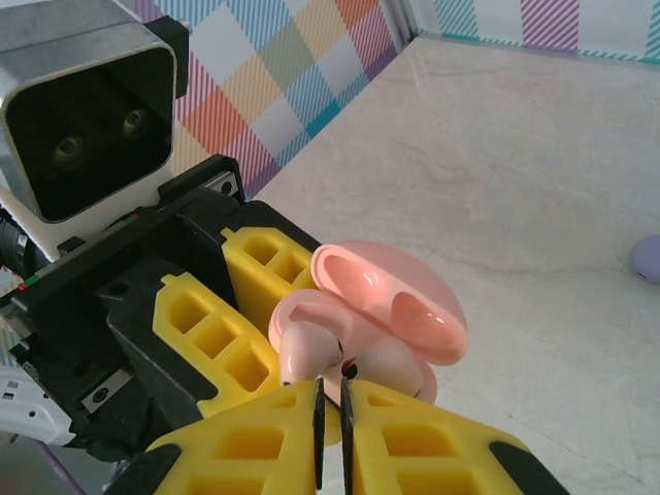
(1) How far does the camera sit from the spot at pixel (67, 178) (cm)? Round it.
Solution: 10 centimetres
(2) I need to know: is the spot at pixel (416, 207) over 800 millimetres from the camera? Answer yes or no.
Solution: no
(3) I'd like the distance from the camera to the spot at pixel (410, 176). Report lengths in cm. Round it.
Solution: 59 centimetres
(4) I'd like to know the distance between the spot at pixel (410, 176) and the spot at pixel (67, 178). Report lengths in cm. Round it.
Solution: 53 centimetres
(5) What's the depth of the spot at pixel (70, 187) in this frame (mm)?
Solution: 98 millimetres
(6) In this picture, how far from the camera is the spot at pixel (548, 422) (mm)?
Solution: 356 millimetres
